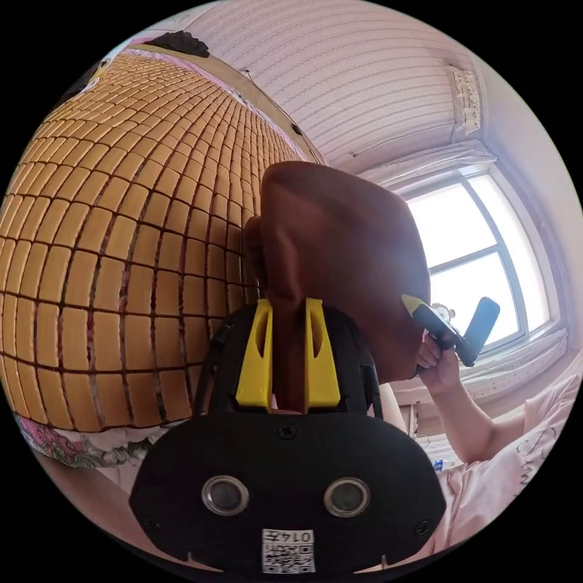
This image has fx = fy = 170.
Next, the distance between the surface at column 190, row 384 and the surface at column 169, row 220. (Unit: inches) Straight line: 6.7 inches.
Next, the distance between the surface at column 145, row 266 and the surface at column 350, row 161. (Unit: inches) Straight line: 101.0 inches.
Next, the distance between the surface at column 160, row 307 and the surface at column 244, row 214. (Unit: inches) Straight line: 7.8 inches.
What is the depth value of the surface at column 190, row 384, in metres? The camera is 0.127 metres from the surface at column 190, row 384.
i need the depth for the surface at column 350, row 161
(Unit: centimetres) Around 176.2 centimetres.
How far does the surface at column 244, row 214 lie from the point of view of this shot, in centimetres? 25.5 centimetres.
